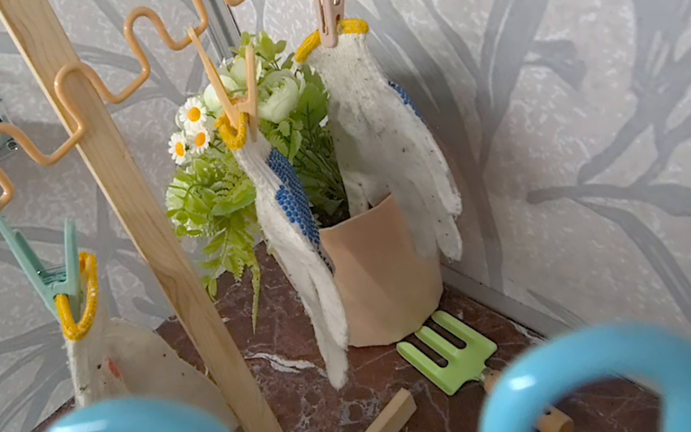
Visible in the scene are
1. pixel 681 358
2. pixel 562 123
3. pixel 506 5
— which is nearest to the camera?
pixel 681 358

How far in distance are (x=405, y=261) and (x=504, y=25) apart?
22.5cm

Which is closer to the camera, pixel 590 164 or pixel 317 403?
pixel 590 164

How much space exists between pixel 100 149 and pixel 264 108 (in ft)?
0.571

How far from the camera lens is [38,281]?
0.914 ft

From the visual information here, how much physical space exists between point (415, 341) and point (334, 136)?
0.245m

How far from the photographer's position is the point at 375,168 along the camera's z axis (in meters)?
0.477

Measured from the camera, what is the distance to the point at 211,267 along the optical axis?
50.3 centimetres

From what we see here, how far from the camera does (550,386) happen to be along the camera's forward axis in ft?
0.246

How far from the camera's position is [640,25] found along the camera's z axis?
0.367 metres

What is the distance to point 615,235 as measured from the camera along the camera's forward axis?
1.596ft

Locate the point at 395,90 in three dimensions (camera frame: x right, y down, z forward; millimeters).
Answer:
(34, -86, 399)

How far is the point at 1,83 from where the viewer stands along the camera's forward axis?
0.627 metres

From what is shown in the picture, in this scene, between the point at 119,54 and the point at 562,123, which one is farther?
the point at 119,54

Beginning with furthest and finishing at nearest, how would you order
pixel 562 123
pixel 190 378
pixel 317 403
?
pixel 317 403, pixel 562 123, pixel 190 378

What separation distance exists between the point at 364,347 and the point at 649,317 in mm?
279

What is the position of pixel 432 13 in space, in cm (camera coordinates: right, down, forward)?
(7.5, -16.9, 48.8)

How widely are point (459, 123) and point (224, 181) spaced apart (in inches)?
9.43

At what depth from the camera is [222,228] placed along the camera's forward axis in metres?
0.495

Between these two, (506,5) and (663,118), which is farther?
(506,5)

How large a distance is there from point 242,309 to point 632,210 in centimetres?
48.8

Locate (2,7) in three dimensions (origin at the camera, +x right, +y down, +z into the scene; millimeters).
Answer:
(-166, -94, 245)

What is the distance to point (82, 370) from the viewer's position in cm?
28.0
